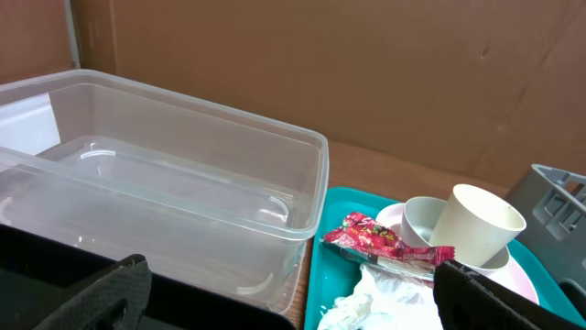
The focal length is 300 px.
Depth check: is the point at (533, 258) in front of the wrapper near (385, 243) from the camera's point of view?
No
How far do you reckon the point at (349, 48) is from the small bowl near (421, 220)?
32.1 cm
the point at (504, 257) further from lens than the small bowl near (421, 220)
No
